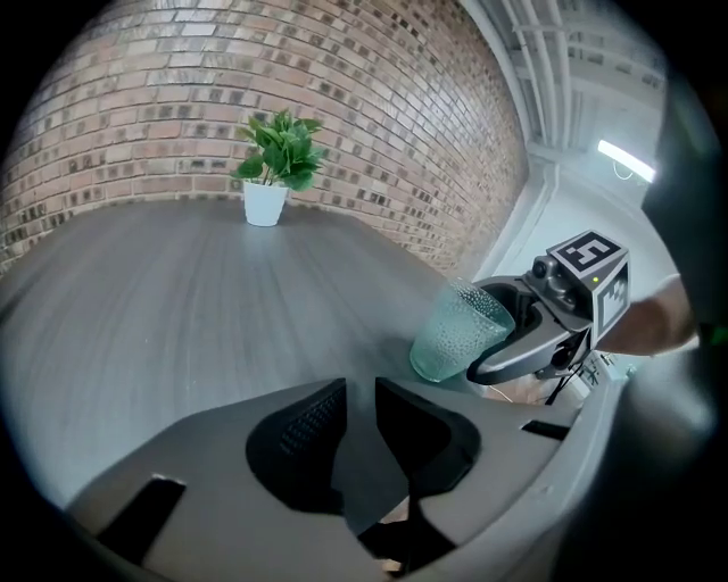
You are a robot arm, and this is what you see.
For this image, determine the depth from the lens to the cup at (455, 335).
The camera is 0.134 meters from the cup at (455, 335).
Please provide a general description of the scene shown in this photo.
A wide-angle view shows a dark grey table set against a brick wall, with a leafy green plant in a white pot near the far edge. On the right, a gripper bearing black-and-white square markers is at a tilted, translucent pale green cup, and a person's arm is partly visible behind it. The dark jaws of another gripper appear in the foreground.
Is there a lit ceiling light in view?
Yes, there is.
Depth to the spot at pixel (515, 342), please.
Close to 0.104 meters.
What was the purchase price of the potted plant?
The price of the plant cannot be determined from the photo.
